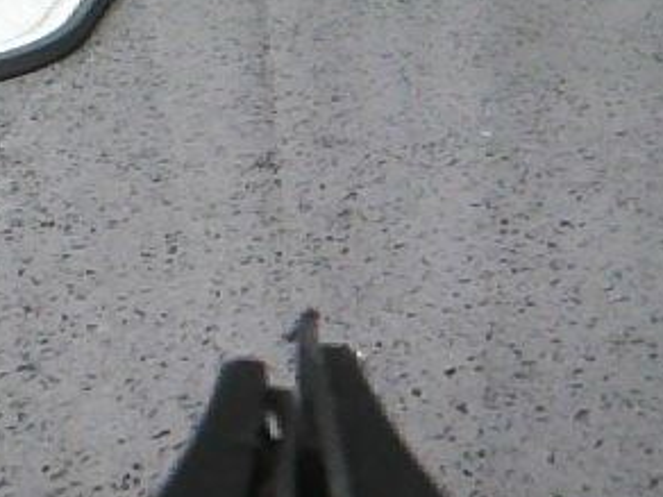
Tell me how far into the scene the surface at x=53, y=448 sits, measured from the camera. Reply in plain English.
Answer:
In camera coordinates, the surface at x=53, y=448 has a depth of 22.9 cm.
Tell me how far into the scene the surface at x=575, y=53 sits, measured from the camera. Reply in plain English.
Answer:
In camera coordinates, the surface at x=575, y=53 has a depth of 37.8 cm.
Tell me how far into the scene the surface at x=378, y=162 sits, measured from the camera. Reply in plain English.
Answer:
In camera coordinates, the surface at x=378, y=162 has a depth of 32.1 cm.
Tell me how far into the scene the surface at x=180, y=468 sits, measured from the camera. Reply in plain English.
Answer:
In camera coordinates, the surface at x=180, y=468 has a depth of 9.2 cm.
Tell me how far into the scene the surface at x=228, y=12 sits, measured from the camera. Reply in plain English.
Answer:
In camera coordinates, the surface at x=228, y=12 has a depth of 42.1 cm.
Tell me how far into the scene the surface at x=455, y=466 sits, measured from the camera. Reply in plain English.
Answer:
In camera coordinates, the surface at x=455, y=466 has a depth of 22.3 cm.
